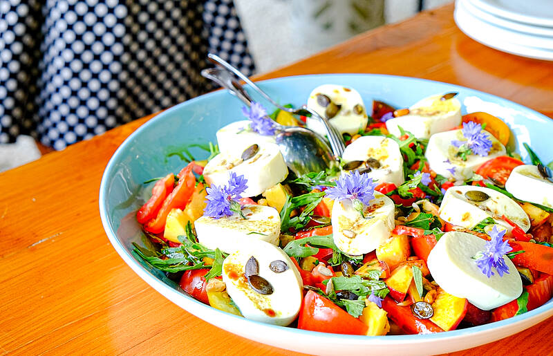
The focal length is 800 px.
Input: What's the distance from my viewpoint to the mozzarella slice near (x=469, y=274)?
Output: I'd say 0.507 m.
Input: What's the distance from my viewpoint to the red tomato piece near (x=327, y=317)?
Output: I'd say 0.505 m.
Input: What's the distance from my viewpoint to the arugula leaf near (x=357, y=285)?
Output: I'd say 0.536 m.
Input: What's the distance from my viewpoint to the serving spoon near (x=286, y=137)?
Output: I'd say 0.679 m.
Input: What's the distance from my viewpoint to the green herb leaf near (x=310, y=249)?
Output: I'd say 0.564 m.
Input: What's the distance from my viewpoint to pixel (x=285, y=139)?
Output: I'd say 0.678 m.
